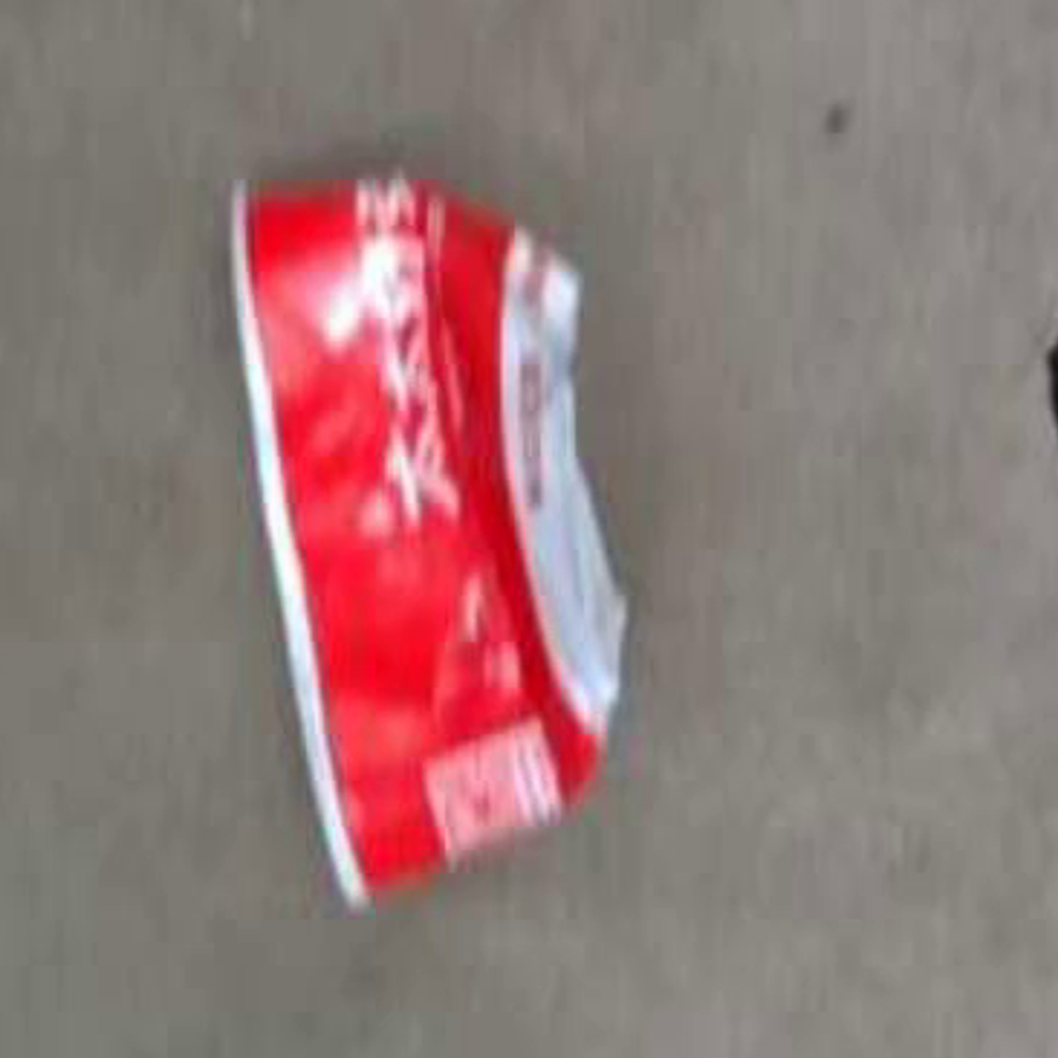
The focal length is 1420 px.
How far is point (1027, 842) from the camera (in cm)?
47.8
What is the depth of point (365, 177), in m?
0.446
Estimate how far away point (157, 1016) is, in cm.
44.2
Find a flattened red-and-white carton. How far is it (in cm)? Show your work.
Position in the image: (426, 530)
Edge pixels: (270, 549), (594, 504)
Apparent size = √((594 - 270)² + (549 - 504)²) = 327 px
Physical size ≈ 10.0 cm
Depth = focal length · physical size / apparent size = 1420 · 10.0 / 327 = 43.4 cm
